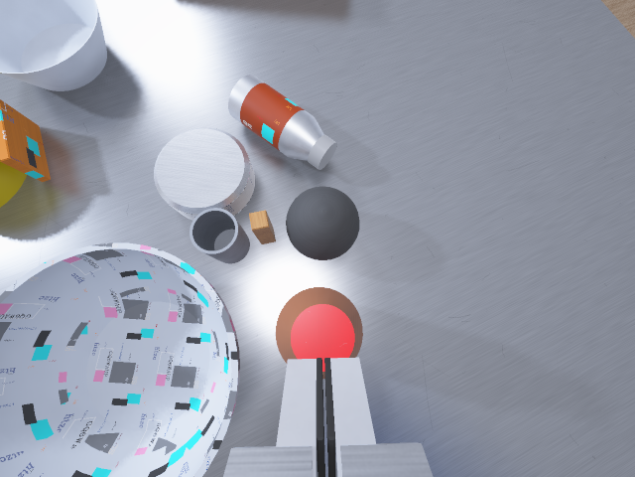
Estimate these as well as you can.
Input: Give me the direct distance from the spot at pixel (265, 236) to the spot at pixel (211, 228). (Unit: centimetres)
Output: 4.9
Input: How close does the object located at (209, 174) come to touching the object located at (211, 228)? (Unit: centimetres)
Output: 0.6
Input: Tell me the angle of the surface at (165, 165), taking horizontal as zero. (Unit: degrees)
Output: 0
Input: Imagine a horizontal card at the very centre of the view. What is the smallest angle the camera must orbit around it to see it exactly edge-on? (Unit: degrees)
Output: 76
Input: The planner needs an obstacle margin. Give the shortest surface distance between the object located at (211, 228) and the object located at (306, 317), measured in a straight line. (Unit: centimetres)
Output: 6.3
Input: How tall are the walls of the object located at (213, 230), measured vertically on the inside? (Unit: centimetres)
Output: 5.0
